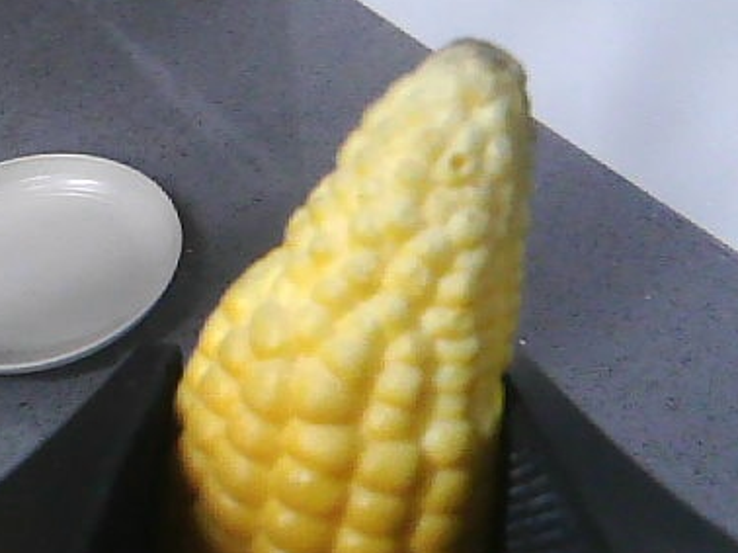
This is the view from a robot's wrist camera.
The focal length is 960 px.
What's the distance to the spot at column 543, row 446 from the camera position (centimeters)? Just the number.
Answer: 9.4
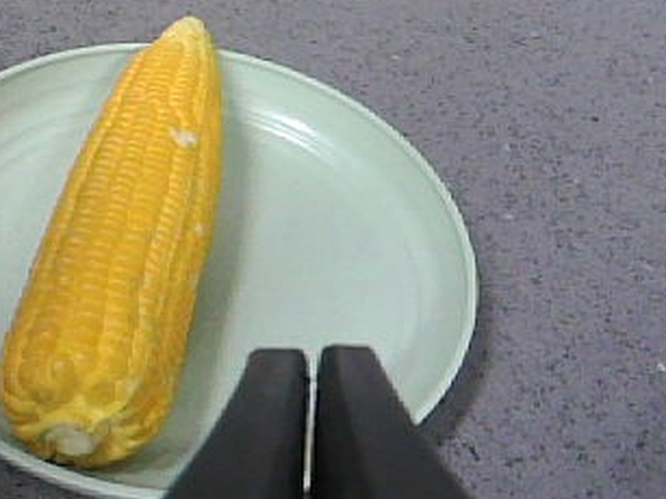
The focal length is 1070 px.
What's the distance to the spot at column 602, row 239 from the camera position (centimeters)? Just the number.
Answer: 42.2
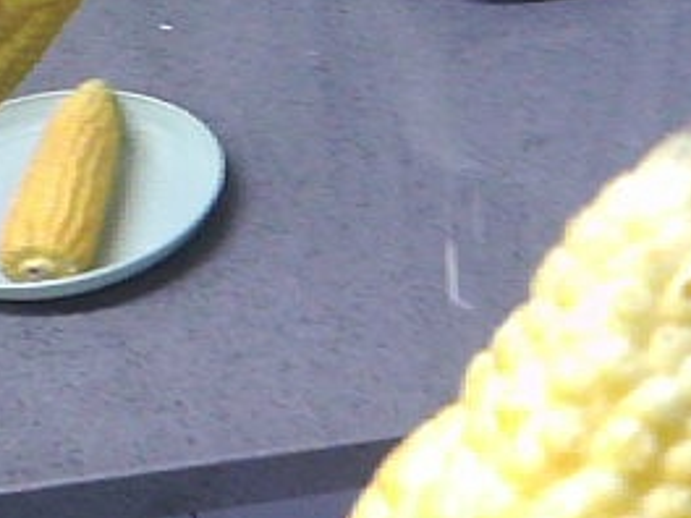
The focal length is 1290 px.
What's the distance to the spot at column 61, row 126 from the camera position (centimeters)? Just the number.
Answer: 80.8
